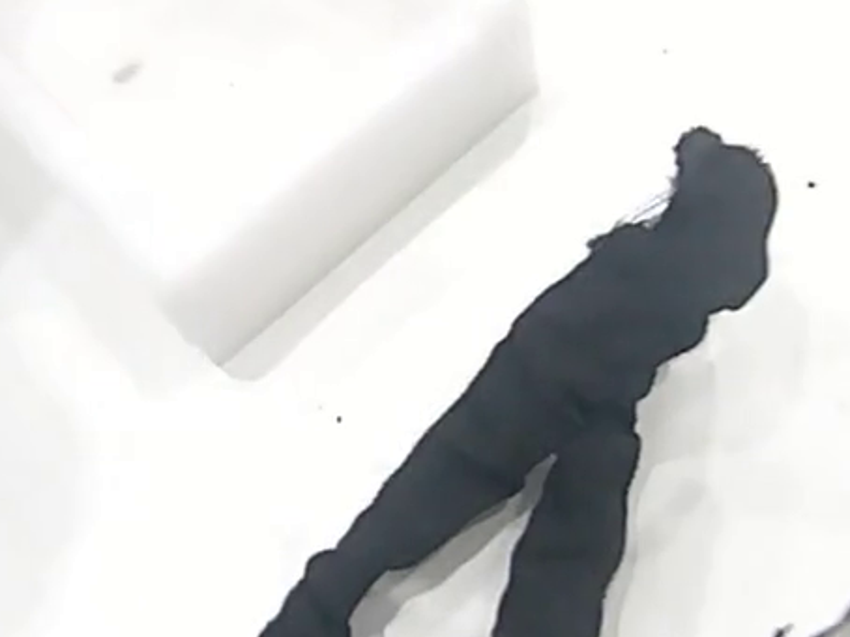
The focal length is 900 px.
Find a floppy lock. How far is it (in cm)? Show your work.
Pixel: (586, 341)
Endpoints: (413, 446), (618, 566)
Apparent size = √((618 - 413)² + (566 - 446)²) = 238 px
Real size ≈ 6.8 cm
Depth = focal length · real size / apparent size = 900 · 6.8 / 238 = 25.7 cm
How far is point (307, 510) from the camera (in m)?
0.293
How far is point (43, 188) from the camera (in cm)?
36.1
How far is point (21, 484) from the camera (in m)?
0.320
